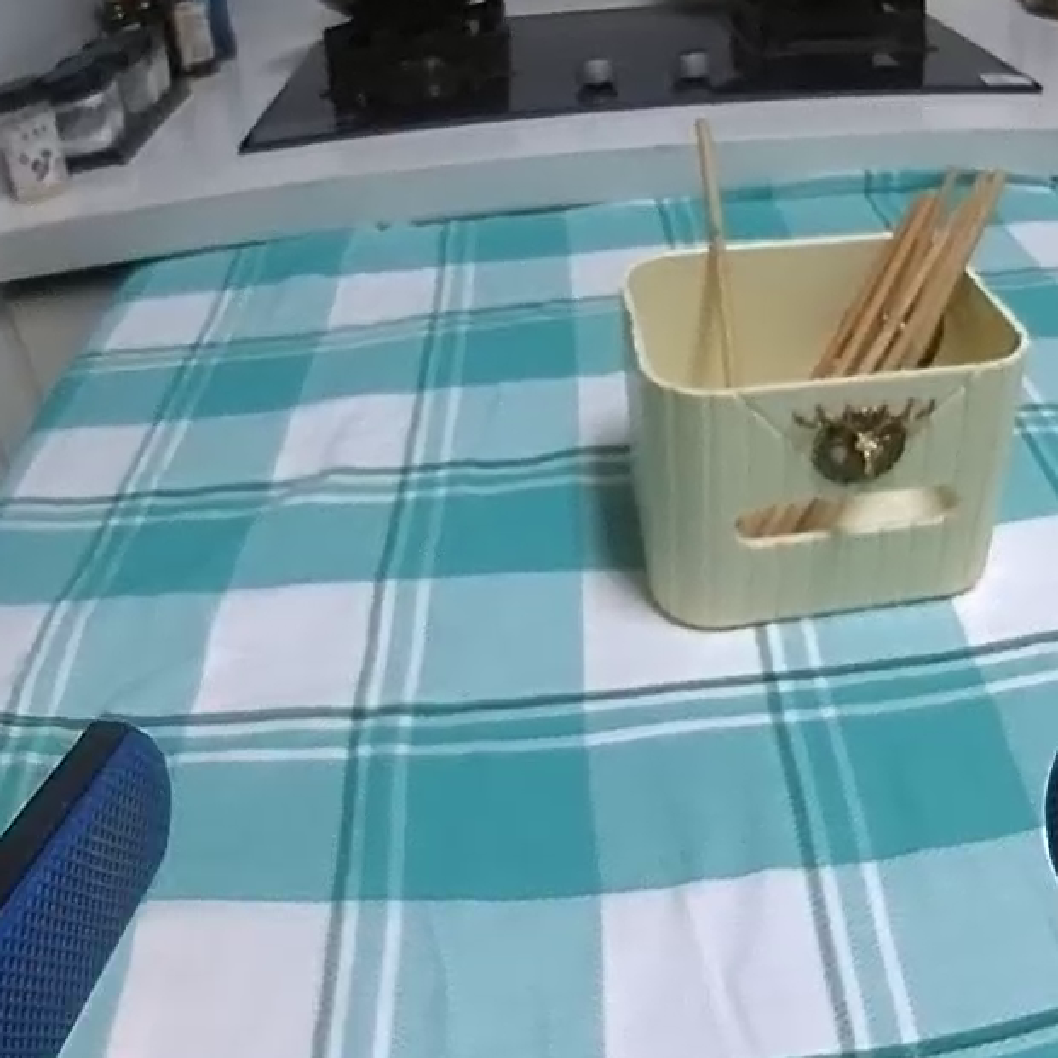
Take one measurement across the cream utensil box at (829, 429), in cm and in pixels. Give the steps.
Physical size ≈ 16.0 cm
Edge pixels: (632, 444), (1016, 416)
Size in the image = √((1016 − 632)² + (444 − 416)²) = 385 px
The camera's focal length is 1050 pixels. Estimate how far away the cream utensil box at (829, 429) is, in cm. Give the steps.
Distance = focal length × physical size / size in the image = 1050 × 16.0 / 385 = 43.6 cm
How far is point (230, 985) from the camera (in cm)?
32.1
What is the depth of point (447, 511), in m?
0.539
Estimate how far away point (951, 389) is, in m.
0.399
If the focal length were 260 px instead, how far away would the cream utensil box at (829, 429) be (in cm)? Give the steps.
Distance = focal length × physical size / size in the image = 260 × 16.0 / 385 = 10.8 cm
